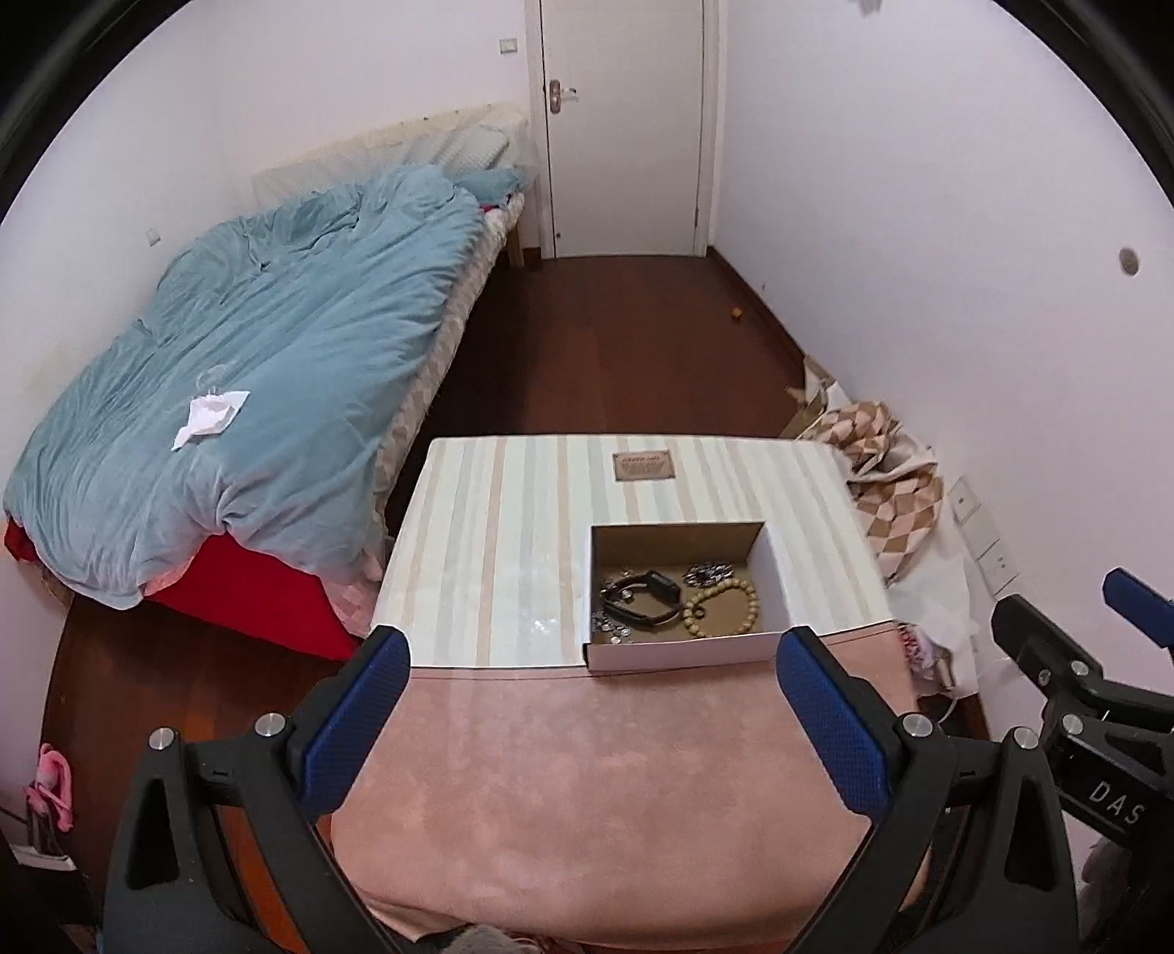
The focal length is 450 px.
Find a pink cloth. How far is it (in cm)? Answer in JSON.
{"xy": [650, 809], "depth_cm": 31.0}
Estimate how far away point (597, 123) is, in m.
1.66
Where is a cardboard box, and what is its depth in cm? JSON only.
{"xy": [670, 548], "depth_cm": 44.4}
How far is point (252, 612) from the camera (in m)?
0.58
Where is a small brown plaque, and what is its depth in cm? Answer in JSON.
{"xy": [633, 465], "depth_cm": 56.6}
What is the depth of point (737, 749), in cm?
34.0
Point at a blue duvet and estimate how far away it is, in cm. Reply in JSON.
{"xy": [312, 306], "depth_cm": 68.0}
